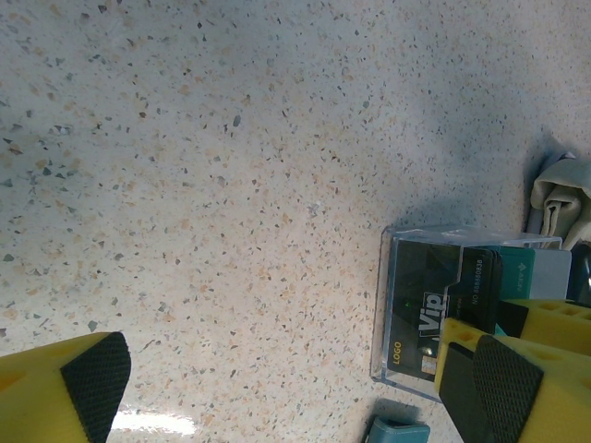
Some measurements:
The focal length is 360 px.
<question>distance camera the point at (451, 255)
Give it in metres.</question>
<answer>Roughly 0.215 m.</answer>
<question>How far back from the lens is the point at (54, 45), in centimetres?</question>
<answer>That's 12.3 cm.</answer>
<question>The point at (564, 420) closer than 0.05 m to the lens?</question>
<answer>no</answer>
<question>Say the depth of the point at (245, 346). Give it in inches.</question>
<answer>About 7.3 in from the camera.</answer>
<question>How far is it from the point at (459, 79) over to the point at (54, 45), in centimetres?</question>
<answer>Around 25.2 cm, point to point.</answer>
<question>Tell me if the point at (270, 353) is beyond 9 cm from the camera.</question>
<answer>yes</answer>
